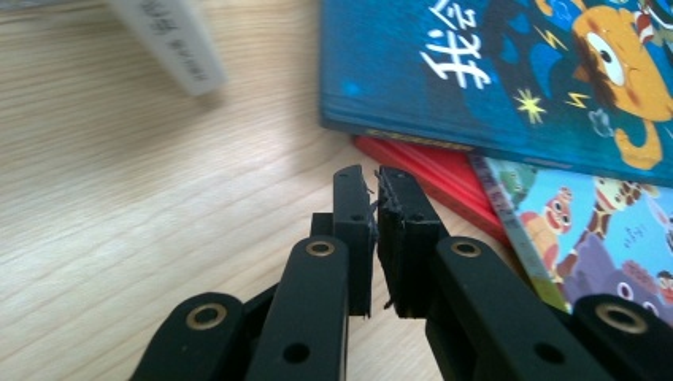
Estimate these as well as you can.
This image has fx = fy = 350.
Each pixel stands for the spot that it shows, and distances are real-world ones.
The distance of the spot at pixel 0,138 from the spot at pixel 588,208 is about 0.239 m.
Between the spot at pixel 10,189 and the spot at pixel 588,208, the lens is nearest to the spot at pixel 10,189.
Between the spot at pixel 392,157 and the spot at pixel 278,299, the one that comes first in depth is the spot at pixel 278,299.
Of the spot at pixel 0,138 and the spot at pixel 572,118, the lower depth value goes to the spot at pixel 0,138.
